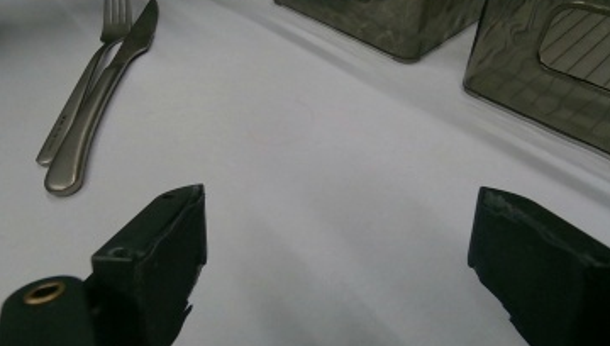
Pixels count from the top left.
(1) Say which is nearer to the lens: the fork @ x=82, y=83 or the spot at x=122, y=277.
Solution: Looks like the spot at x=122, y=277.
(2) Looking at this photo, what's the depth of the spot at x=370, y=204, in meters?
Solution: Its depth is about 0.165 meters.
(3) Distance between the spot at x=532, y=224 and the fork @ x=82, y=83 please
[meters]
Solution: I get 0.273 meters.
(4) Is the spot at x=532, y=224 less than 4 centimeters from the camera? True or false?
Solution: false
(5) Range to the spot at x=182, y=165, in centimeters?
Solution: Roughly 19.3 centimeters from the viewpoint.
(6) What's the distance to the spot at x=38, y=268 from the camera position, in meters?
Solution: Close to 0.159 meters.
